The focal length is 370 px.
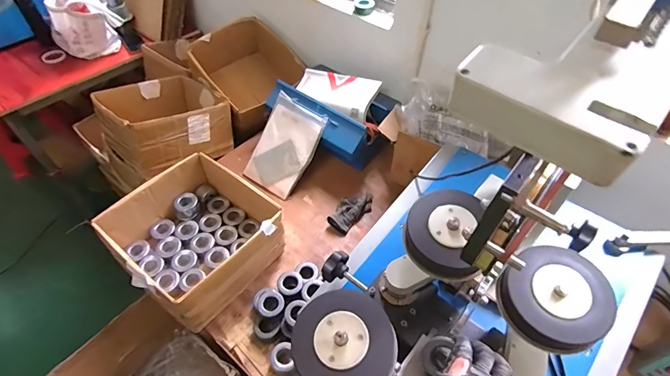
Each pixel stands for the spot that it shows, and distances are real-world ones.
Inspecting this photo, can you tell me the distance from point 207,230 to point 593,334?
0.861 meters

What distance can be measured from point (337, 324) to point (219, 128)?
866mm

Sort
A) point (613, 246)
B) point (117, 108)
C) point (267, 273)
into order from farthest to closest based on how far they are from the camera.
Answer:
point (117, 108)
point (267, 273)
point (613, 246)

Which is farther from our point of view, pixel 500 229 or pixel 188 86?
pixel 188 86

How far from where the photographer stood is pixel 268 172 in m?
1.138

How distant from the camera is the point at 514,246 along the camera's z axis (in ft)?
1.437

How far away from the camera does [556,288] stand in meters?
0.491

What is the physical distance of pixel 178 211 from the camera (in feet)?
3.309

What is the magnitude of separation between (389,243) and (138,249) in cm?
65.5

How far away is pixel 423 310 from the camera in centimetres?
66.6

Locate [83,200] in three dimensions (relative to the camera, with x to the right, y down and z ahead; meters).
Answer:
(-1.245, 0.063, 1.841)

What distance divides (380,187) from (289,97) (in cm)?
39.7

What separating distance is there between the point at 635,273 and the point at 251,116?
3.537ft

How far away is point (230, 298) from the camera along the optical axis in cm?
88.0

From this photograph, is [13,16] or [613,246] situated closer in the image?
[613,246]

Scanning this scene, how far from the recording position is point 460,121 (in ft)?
3.192

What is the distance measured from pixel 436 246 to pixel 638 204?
506 millimetres

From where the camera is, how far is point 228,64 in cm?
143.8

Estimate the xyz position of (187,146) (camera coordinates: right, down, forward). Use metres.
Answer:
(-0.445, -0.126, 1.121)

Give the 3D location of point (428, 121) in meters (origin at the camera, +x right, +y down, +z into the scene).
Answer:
(0.254, -0.181, 1.007)

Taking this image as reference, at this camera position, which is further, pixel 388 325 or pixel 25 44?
pixel 25 44

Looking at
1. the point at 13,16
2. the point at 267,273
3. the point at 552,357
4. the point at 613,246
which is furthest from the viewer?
the point at 13,16

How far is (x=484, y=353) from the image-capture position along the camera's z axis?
0.474 meters
